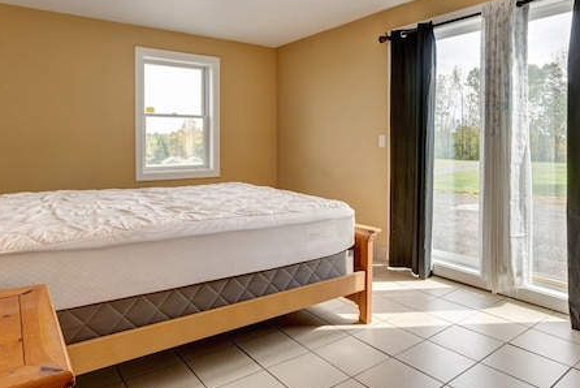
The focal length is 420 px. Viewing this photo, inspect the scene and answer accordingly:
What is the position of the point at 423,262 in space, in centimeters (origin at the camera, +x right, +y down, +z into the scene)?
(113, 58, 356)

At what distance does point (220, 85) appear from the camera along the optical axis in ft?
15.8

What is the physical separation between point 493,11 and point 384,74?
1.08 meters

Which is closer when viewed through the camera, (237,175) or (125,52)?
(125,52)

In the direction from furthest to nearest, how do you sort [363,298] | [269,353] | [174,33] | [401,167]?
[174,33] > [401,167] > [363,298] > [269,353]

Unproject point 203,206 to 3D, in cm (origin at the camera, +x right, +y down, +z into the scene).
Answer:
(-51, 7, 242)

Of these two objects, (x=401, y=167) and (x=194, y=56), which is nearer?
(x=401, y=167)

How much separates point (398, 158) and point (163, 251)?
2.53m

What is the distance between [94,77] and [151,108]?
0.64 metres

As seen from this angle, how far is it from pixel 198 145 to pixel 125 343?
334 centimetres

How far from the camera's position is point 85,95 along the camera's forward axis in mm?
3957

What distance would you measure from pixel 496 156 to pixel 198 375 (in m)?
2.51

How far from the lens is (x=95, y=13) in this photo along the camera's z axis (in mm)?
3823

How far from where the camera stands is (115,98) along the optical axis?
4116 mm

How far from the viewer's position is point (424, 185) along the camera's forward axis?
11.6ft

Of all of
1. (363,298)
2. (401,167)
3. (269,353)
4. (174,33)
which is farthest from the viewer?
(174,33)

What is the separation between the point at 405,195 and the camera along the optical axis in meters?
3.72

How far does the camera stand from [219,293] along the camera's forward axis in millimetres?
2037

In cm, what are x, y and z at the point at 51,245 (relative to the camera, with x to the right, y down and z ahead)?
(-92, 20, 157)

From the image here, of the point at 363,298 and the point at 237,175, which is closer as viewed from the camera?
the point at 363,298

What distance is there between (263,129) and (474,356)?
3673 mm

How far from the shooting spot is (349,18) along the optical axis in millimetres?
4137

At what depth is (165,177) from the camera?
14.8ft
